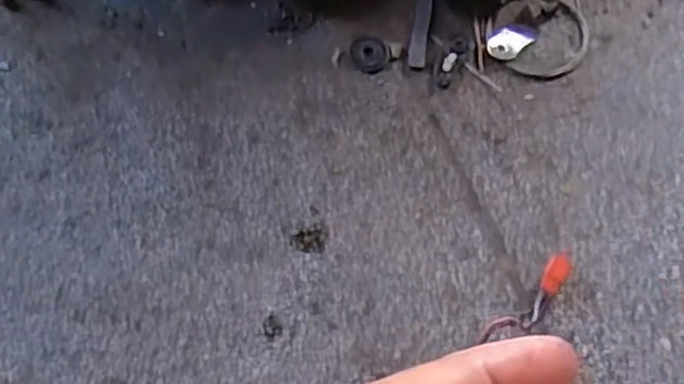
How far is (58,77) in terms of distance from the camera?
2.361 feet

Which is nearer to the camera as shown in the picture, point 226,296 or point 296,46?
point 226,296

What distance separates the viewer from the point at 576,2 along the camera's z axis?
0.76m

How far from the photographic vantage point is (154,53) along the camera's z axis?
2.387 feet

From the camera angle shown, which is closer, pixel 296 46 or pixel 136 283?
pixel 136 283

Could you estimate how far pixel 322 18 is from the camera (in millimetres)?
746

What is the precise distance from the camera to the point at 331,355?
2.032 feet

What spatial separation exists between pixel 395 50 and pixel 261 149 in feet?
0.57

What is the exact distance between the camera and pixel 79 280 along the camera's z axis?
0.64 m

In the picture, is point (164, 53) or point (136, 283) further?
point (164, 53)

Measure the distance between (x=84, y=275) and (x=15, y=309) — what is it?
0.07 meters

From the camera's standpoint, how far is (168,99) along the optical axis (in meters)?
0.71

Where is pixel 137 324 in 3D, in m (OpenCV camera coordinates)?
(-0.181, 0.117, 0.626)

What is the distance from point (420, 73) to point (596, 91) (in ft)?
0.57

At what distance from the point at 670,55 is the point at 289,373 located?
19.58 inches

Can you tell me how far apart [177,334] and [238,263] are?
8.2 centimetres

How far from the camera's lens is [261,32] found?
73.8 centimetres

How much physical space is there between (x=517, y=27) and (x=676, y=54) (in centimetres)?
16.1

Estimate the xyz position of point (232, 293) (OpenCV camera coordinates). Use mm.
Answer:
(-99, 91, 637)

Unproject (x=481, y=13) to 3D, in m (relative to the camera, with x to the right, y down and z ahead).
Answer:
(0.145, -0.186, 0.745)

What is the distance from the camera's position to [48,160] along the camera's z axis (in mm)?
686
